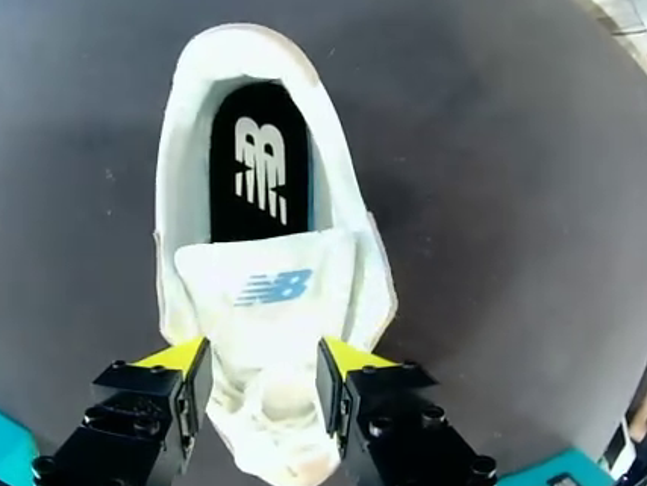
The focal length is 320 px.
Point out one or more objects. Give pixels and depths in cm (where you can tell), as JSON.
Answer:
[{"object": "tongue", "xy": [276, 285]}, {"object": "black insole", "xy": [261, 164], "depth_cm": 16.7}]

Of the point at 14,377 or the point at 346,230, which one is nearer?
the point at 346,230

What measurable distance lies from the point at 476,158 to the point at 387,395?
216mm

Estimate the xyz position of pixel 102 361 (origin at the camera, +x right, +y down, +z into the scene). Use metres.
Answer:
(-0.175, 0.103, 0.205)

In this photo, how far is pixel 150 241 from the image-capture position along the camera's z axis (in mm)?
202

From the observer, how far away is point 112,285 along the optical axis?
0.201 m

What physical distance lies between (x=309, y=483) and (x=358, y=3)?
0.361 metres

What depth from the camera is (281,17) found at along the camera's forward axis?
0.199 meters

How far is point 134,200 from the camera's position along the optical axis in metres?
0.197

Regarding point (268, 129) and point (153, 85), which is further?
point (153, 85)

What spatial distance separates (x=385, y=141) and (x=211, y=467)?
31.3 cm

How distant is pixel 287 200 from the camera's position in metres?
0.170

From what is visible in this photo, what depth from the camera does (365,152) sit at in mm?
219

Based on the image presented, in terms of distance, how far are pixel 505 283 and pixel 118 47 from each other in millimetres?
379

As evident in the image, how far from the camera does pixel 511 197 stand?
243 millimetres

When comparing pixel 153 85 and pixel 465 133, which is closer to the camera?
pixel 153 85

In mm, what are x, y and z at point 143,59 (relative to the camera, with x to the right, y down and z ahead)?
(-132, -140, 185)

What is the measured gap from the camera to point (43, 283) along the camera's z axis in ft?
0.622
